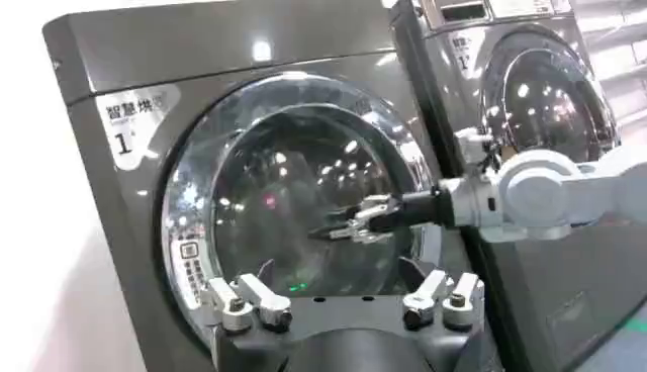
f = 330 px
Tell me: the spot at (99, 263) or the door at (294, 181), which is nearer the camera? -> The door at (294, 181) is closer.
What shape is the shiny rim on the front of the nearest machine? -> A round ring
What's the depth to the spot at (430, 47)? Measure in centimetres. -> The camera is 79 centimeters from the spot at (430, 47).
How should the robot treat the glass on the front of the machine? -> It should touch the glass gently and avoid knocking it with the hard gripper, so it doesn't get scratched.
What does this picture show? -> A white robot arm with a dark gripper reaches in front of a large grey front-loading laundry machine, with another similar machine beside it.
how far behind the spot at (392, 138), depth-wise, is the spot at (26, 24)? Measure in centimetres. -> Close to 43 centimeters.
